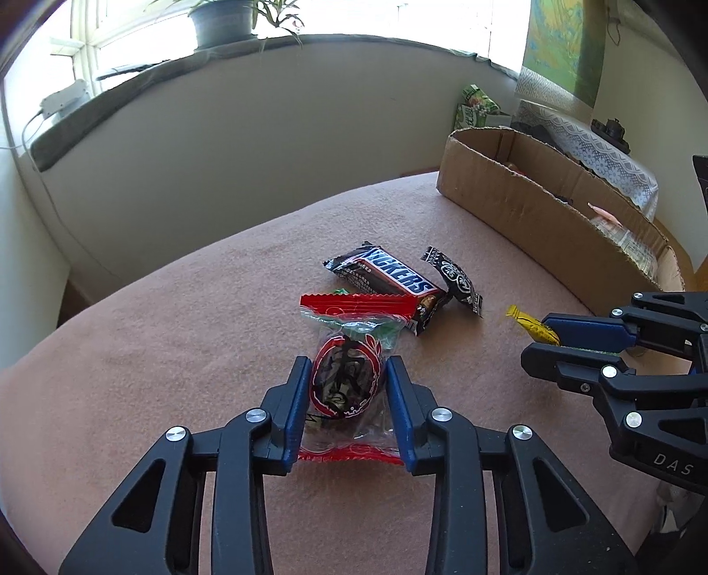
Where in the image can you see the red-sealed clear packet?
[348,383]

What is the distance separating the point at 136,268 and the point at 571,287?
77.0 cm

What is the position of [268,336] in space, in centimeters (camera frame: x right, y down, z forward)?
(-4.7, 2.5, 15.2)

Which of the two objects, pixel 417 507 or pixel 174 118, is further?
pixel 174 118

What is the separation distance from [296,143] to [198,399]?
585 millimetres

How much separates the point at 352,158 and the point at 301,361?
2.203 feet

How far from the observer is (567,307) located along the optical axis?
161 mm

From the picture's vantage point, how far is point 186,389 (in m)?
0.128

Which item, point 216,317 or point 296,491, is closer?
point 296,491

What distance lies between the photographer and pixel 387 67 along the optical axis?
1.647 feet

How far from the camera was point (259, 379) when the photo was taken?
13.5cm

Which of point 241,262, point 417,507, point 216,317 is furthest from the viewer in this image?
point 241,262

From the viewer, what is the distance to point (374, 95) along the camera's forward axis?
55.0cm

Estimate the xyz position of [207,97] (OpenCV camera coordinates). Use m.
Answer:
(-0.272, -0.376, 0.367)

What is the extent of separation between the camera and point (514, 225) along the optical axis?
0.189 meters

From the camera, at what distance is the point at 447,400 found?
12.8cm

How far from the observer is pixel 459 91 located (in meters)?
0.643

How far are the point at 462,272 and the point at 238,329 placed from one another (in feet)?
0.463
